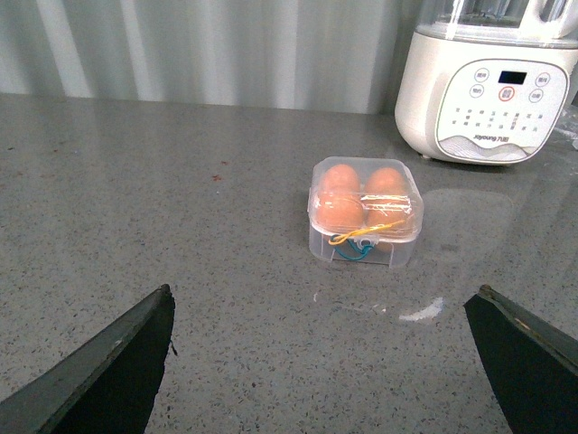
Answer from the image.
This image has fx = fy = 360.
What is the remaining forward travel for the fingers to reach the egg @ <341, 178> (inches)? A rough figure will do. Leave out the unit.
10
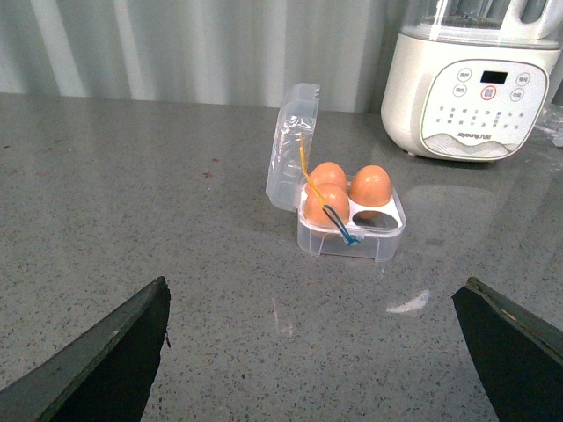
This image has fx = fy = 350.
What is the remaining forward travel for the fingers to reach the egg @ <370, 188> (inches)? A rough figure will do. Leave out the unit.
9
